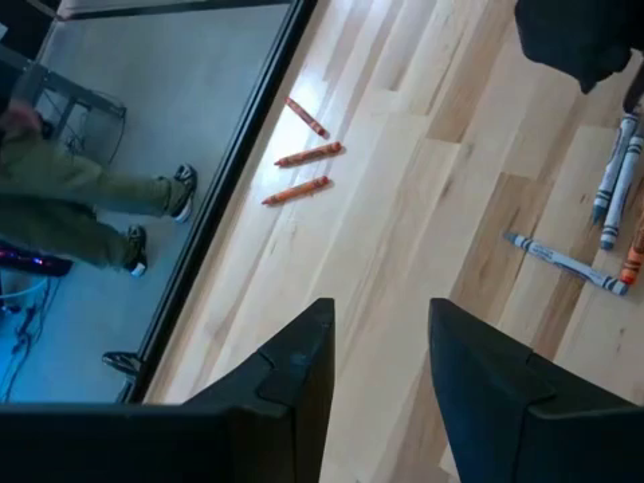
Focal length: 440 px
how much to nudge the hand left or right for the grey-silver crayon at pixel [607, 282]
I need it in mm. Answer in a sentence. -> The left-right offset of the grey-silver crayon at pixel [607, 282] with respect to the end effector is 162 mm to the right.
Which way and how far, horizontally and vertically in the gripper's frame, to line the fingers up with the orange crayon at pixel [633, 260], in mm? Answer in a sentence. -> It's 176 mm to the right and 50 mm down in the gripper's frame.
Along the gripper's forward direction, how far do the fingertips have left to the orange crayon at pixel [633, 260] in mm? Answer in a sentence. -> The orange crayon at pixel [633, 260] lies ahead of the gripper tips, along the gripper axis, by 163 mm.
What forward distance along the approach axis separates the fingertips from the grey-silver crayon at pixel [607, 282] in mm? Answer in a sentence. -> In the pointing direction, the distance still to close between the jaws and the grey-silver crayon at pixel [607, 282] is 165 mm.
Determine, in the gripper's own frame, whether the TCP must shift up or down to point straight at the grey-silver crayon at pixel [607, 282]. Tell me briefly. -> It's down in the gripper's frame.
